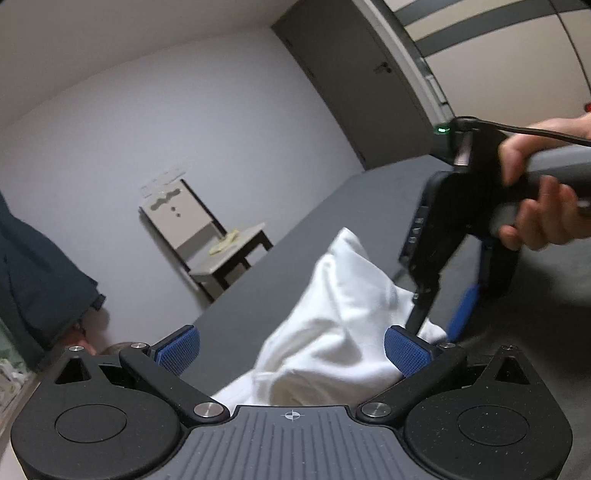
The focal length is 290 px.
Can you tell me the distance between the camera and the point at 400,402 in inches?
2.40

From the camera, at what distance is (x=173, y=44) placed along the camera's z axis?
170.7cm

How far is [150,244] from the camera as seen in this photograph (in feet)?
5.226

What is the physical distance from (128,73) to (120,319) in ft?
5.509

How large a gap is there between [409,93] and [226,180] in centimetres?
171.5

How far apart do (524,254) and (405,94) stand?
239.8 centimetres

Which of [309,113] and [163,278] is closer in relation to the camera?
[163,278]

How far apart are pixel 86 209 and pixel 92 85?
891 millimetres

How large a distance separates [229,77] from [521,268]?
2384mm

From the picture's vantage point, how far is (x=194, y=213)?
5.621 feet

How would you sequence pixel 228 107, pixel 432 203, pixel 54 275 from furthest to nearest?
1. pixel 228 107
2. pixel 54 275
3. pixel 432 203

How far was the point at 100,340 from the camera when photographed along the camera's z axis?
1320 mm

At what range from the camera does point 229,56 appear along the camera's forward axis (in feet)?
6.726

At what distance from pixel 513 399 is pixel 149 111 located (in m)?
2.122

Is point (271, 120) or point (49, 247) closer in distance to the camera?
point (49, 247)

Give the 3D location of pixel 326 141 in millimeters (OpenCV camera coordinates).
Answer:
(298, -940, 2610)

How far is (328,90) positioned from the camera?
254.4 cm

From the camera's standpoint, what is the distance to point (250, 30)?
2.196 m

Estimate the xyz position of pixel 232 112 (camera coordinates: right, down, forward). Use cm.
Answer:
(-48.0, -99.2, 203.4)

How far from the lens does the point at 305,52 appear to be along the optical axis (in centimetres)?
238.2

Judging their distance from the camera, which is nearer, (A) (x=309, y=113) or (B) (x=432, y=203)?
(B) (x=432, y=203)

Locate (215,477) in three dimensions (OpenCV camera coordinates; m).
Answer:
(-0.015, 0.044, 0.038)

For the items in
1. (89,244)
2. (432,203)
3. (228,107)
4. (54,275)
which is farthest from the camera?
(228,107)
